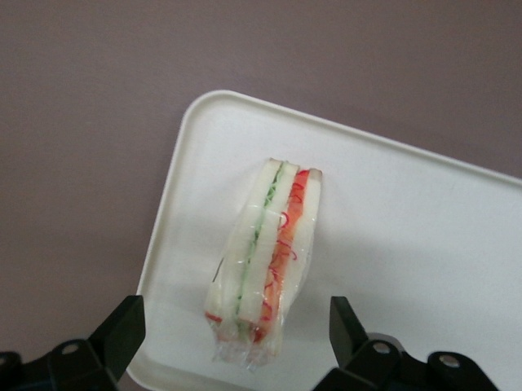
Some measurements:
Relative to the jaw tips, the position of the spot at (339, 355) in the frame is lower.
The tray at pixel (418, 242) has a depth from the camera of 0.272m.
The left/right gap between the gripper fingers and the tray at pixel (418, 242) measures 0.147m to the right.
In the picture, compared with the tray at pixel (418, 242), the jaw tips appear lower.
